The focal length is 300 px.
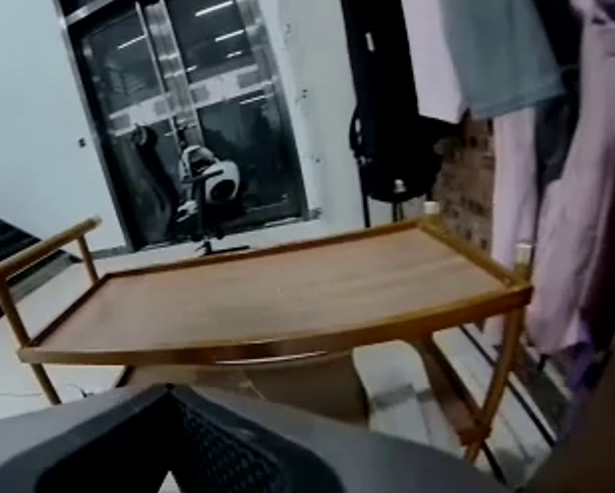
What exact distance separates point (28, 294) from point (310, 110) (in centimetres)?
303.2

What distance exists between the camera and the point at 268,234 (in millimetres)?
2778

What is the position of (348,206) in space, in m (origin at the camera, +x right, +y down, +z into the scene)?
(0.256, -0.244, 1.967)

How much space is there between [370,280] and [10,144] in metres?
3.89

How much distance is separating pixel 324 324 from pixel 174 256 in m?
2.55

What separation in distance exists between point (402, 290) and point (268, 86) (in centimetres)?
275.6

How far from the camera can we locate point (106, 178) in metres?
2.54

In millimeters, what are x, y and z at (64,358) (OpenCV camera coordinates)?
(-285, 148, 276)

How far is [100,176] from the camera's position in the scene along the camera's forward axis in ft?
8.26

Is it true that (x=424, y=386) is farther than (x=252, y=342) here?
Yes

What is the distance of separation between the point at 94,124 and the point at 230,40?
1.60 m

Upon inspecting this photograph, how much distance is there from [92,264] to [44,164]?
3.10m

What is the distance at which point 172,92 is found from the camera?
8.295 ft

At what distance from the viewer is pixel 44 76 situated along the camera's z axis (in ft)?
6.62

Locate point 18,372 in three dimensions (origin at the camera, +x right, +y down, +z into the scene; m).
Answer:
(-1.475, 0.739, 1.048)

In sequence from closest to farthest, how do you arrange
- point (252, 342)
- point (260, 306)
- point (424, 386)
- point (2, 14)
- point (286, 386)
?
point (252, 342) → point (260, 306) → point (424, 386) → point (286, 386) → point (2, 14)

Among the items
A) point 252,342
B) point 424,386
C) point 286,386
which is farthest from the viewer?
point 286,386

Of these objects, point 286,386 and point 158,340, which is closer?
point 158,340

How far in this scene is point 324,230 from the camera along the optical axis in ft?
8.52

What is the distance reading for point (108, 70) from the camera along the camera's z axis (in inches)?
91.39

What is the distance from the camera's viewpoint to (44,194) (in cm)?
243.3

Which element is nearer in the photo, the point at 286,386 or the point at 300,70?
the point at 286,386

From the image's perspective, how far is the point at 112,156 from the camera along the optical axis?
2593mm
